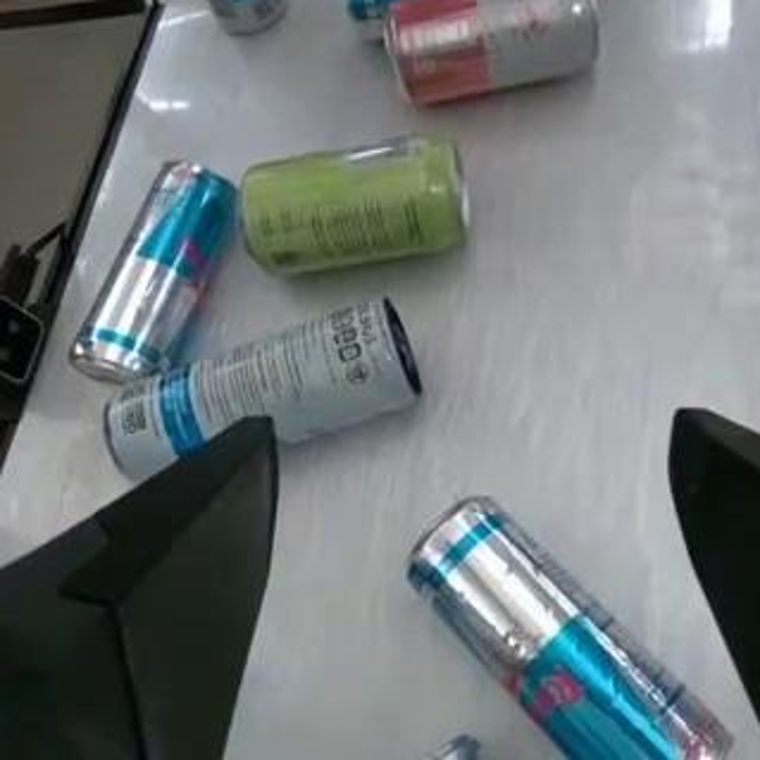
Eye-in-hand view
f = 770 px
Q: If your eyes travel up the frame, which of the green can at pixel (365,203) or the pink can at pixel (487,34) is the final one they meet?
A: The pink can.
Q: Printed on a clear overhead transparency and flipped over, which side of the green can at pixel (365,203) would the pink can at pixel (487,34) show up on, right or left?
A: Left.
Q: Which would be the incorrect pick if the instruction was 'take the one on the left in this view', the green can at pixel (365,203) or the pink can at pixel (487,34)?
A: The pink can.
